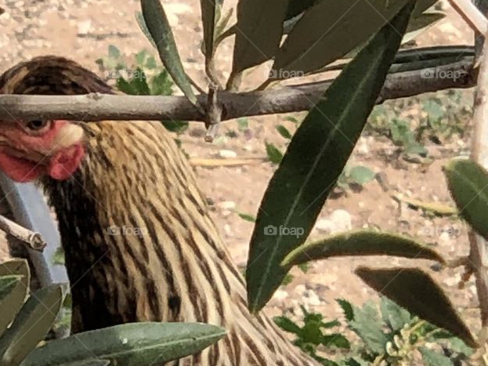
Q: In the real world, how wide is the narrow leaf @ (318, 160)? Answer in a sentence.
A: I'd put it at 1.3 cm.
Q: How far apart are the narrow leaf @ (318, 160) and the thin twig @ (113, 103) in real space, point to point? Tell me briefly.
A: Around 5.9 cm, point to point.
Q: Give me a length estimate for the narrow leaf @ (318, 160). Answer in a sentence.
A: I'd say 7.9 cm.
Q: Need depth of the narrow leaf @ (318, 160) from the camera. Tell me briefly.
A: Roughly 45.0 cm.
